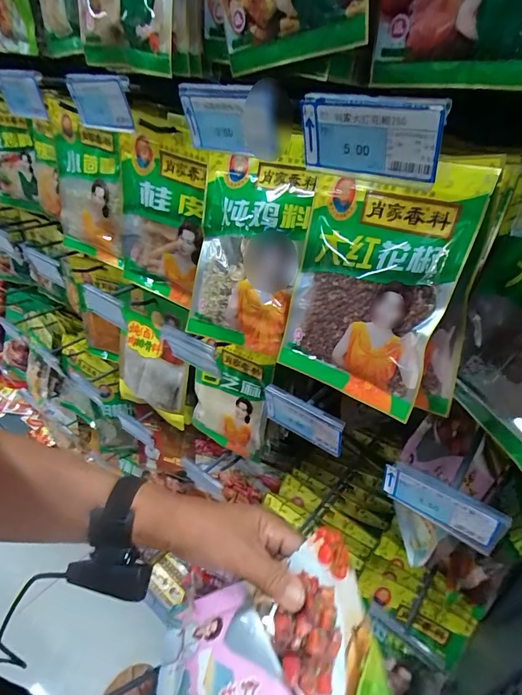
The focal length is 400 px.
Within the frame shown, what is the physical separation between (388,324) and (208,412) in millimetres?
345

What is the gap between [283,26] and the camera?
29.4cm

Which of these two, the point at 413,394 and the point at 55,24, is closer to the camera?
the point at 413,394

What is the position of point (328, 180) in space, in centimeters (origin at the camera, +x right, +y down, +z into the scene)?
(5.3, -13.0, 31.2)

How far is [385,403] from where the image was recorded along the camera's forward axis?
30.7cm

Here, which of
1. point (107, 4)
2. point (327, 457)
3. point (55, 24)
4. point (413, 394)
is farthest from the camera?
point (327, 457)

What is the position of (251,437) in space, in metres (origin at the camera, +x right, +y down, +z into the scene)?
(-0.012, 0.121, 0.535)

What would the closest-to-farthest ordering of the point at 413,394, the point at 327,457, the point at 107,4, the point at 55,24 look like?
the point at 413,394, the point at 107,4, the point at 55,24, the point at 327,457

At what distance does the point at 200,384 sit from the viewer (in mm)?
560

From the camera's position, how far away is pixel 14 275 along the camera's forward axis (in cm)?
100.1

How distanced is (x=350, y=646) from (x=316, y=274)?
0.27 meters

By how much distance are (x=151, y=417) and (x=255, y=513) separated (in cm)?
42.2

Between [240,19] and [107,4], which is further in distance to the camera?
[107,4]

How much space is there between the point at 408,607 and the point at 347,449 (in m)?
0.23

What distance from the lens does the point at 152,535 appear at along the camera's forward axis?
0.35m

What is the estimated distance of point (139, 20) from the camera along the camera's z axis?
33.5 centimetres

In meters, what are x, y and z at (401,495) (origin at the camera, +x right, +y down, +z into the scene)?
(0.116, 0.122, 0.329)

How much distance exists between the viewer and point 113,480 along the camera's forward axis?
371 mm

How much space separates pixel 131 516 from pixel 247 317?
20.5cm

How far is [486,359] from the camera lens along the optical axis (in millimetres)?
331

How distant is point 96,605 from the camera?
3.830 ft

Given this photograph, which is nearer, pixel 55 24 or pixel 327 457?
pixel 55 24

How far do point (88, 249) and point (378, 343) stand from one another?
0.46m
